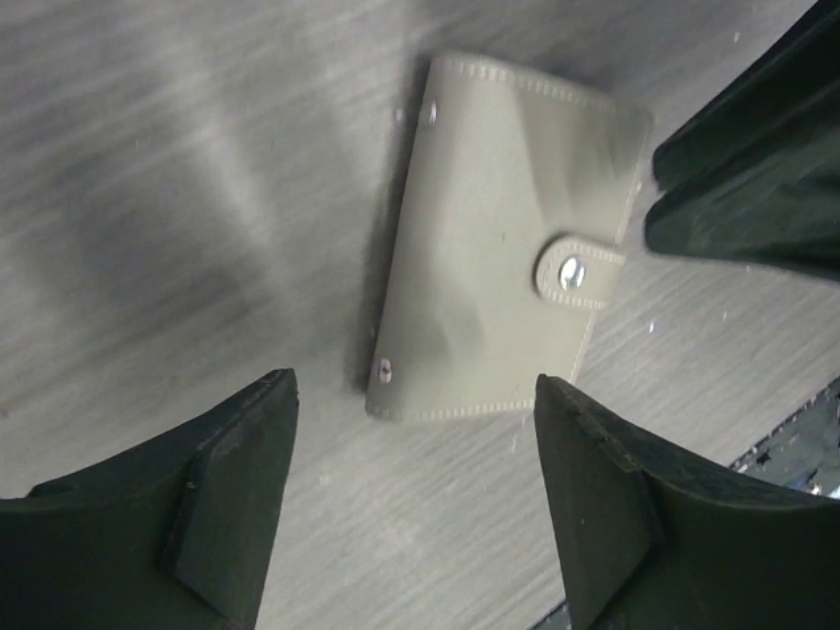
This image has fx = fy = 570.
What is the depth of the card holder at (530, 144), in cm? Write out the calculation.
Actual span: about 10.4 cm
Edges: (473, 415), (545, 75)
Span in the image = sqrt((545 - 473)^2 + (415 - 75)^2) = 348 px
Distance = focal length * actual span / span in the image = 570 * 10.4 / 348 = 17.0 cm
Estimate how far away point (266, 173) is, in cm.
14.4
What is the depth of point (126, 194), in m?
0.131
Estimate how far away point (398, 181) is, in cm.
16.2
